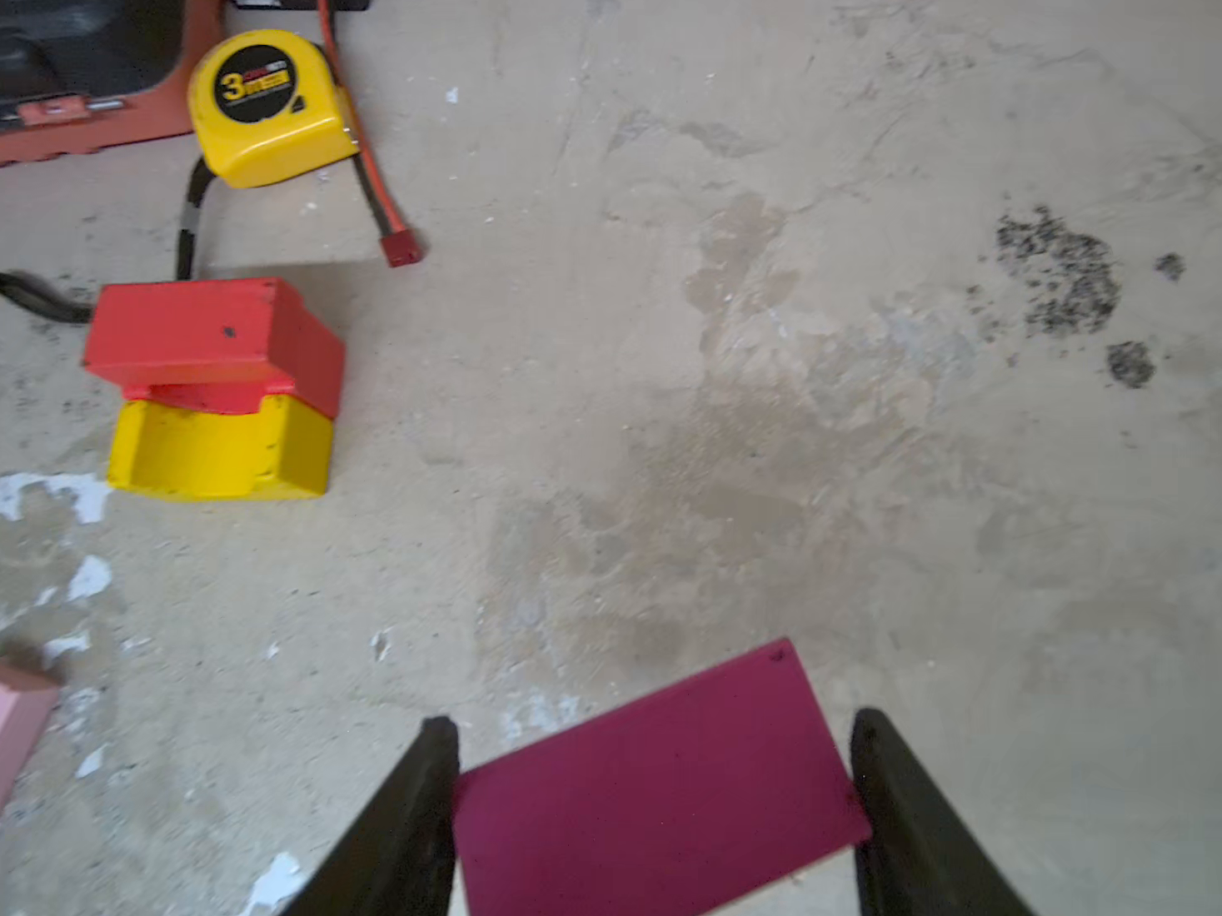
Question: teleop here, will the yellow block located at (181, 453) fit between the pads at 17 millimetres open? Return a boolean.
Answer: False

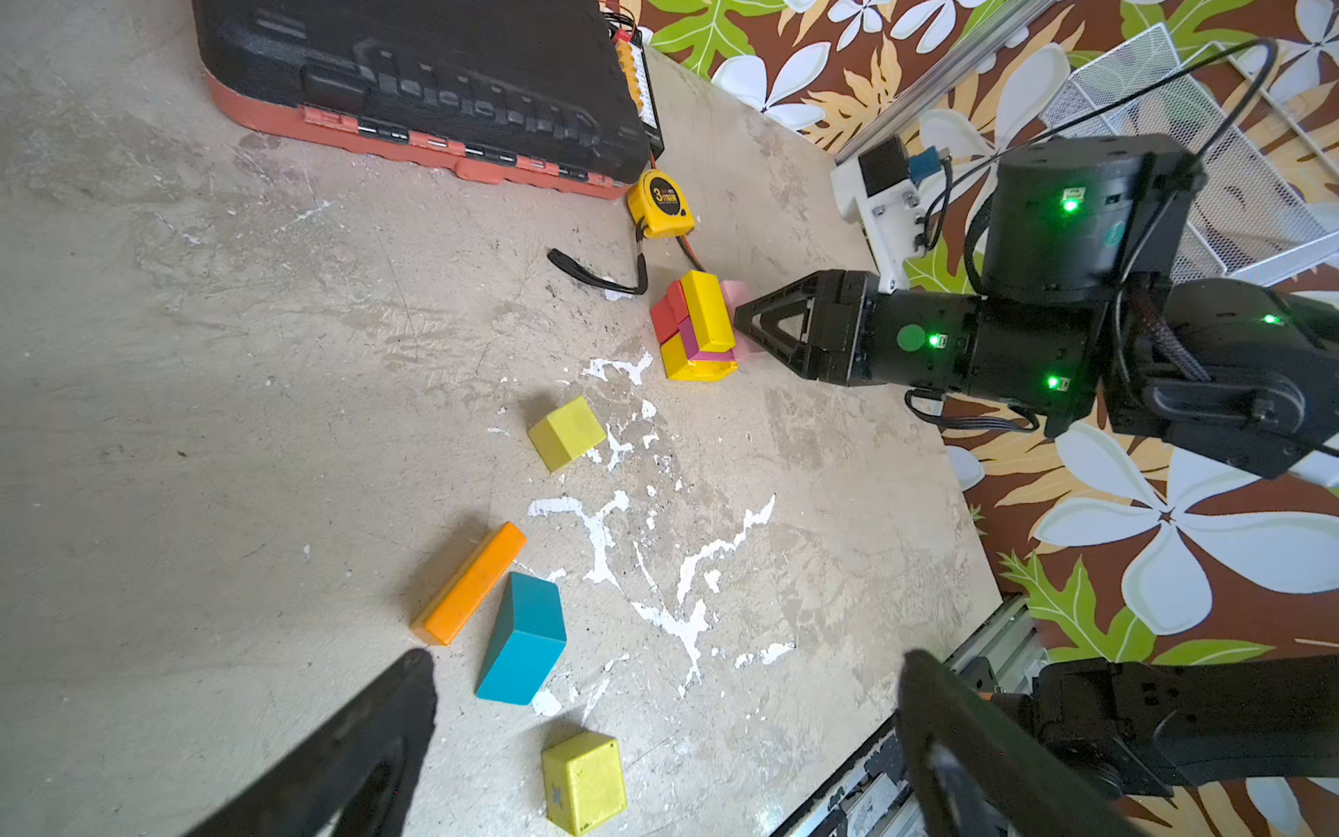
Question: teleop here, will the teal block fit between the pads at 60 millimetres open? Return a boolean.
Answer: True

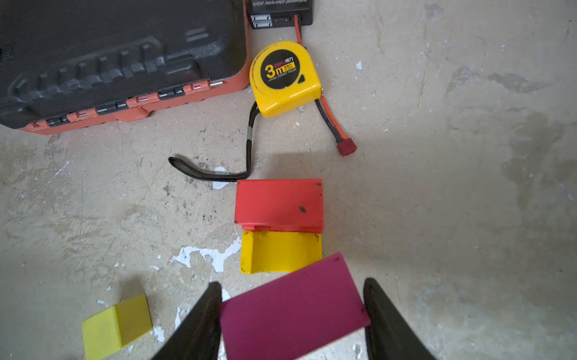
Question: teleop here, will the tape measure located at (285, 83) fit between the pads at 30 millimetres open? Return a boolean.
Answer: False

